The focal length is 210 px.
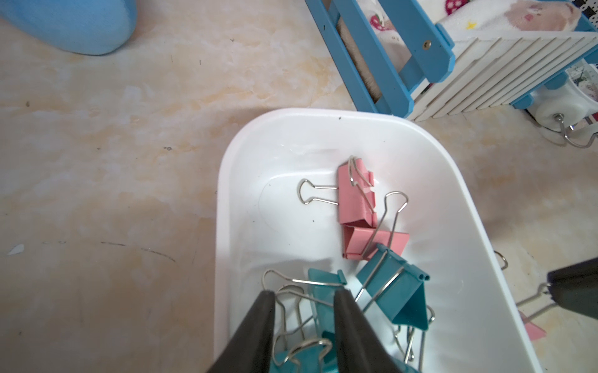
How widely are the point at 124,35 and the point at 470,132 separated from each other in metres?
0.394

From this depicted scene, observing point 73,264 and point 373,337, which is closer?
point 373,337

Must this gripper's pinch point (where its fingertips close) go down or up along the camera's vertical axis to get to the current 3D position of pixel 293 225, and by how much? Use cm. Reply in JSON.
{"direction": "up", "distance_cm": 1.9}

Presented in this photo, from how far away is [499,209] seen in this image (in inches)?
9.54

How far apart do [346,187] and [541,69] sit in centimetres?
30.4

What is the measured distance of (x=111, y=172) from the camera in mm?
154

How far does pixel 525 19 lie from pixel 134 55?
0.398 meters

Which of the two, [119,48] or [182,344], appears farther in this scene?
[119,48]

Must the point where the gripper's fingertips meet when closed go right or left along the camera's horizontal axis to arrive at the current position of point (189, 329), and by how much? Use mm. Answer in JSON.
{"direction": "left", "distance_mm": 70}

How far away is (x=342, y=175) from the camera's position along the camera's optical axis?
0.614 ft

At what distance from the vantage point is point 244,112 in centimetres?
20.2

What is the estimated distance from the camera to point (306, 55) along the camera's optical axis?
25.4 cm

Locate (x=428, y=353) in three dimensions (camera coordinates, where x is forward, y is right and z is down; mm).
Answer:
(161, 99, 123)

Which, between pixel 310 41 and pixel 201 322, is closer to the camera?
pixel 201 322

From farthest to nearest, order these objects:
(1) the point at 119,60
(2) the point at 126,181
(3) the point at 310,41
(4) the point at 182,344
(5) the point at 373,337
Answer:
1. (3) the point at 310,41
2. (1) the point at 119,60
3. (2) the point at 126,181
4. (4) the point at 182,344
5. (5) the point at 373,337

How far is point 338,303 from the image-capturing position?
0.086 m

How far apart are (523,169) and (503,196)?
7.1 cm

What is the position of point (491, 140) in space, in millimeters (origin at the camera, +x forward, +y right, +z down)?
(286, 262, -56)

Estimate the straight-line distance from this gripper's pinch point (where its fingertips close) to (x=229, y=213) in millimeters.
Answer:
51

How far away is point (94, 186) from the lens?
0.486 feet

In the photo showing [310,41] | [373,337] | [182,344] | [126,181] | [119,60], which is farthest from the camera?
[310,41]

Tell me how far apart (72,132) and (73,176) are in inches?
1.38

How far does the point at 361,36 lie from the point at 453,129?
0.553 ft

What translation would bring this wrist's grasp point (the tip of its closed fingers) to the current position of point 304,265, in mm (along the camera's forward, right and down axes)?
(67, 3, 8)

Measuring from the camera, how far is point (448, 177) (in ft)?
0.516

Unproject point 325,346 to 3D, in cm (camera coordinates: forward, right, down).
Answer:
(11.0, 1.3, 8.0)

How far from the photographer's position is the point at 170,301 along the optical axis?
136 mm
